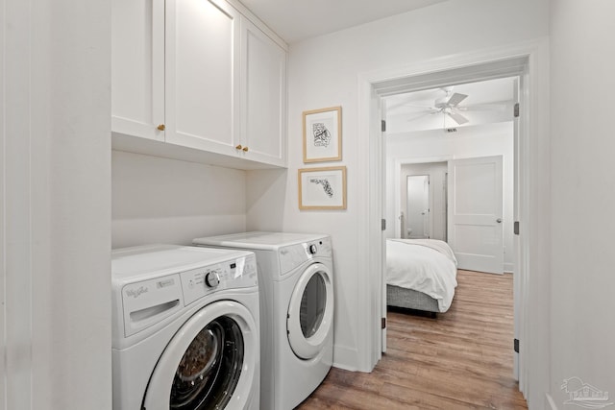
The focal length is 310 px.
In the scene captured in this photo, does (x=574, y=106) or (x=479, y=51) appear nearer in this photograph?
(x=574, y=106)

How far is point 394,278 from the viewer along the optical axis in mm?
3133

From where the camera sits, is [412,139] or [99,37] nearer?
[99,37]

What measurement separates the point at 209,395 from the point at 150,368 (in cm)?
45

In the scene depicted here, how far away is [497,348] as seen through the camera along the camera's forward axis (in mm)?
2459

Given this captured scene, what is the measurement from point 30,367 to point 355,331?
2.00 metres

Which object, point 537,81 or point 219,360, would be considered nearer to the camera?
point 219,360

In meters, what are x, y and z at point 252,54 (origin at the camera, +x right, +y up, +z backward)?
(-0.36, 0.99, -2.04)

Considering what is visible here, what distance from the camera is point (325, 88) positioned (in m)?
2.29

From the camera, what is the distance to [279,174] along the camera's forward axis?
97.2 inches

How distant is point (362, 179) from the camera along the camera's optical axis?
214cm

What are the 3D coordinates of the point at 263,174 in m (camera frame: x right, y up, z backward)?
(-0.36, 0.25, -2.53)

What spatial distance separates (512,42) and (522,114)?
0.41 m

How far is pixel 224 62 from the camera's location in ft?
5.94

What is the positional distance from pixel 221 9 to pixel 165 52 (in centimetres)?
52

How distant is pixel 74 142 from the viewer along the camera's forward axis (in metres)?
0.52

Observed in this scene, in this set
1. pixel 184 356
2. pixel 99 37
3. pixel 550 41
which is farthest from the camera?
pixel 550 41

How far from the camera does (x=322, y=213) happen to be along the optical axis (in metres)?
2.30

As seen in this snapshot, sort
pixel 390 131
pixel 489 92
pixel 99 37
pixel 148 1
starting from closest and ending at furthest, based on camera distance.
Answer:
pixel 99 37, pixel 148 1, pixel 489 92, pixel 390 131

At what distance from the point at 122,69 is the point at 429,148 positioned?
5.30 meters

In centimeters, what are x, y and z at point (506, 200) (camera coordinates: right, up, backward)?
(333, 8, -520)

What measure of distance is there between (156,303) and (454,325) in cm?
281

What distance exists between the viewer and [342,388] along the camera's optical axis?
1947 millimetres
